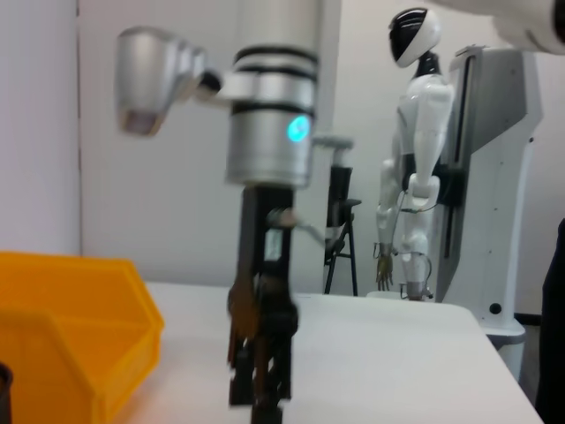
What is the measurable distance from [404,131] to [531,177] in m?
1.026

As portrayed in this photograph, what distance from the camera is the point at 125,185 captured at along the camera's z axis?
870mm

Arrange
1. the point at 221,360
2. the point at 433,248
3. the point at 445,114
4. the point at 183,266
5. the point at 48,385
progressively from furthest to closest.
the point at 433,248 → the point at 445,114 → the point at 183,266 → the point at 221,360 → the point at 48,385

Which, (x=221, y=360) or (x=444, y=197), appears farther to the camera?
(x=444, y=197)

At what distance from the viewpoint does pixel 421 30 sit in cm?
200.1

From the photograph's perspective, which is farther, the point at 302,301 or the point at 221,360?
the point at 302,301

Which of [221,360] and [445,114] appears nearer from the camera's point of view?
[221,360]

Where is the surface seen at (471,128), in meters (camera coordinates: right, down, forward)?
(0.708, -0.311, 1.963)

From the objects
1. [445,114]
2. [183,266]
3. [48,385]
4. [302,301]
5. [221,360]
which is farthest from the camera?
[445,114]

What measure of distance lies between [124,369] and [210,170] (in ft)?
1.494

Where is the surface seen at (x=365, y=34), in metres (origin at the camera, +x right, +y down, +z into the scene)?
(0.430, -0.867, 2.603)

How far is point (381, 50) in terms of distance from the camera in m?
2.595

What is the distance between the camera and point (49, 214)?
79.1 centimetres

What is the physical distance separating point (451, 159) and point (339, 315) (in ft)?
4.783

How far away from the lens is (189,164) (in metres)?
0.855

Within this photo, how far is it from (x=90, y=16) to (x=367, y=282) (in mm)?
2238

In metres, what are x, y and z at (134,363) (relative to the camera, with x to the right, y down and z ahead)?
(-0.122, 0.129, 0.466)

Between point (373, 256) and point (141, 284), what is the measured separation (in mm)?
2206

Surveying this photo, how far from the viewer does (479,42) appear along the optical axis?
2515mm

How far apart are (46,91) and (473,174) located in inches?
63.21

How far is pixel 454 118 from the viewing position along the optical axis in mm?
2023

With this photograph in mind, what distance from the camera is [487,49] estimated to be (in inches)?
75.05

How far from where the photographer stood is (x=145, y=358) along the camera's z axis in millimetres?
492
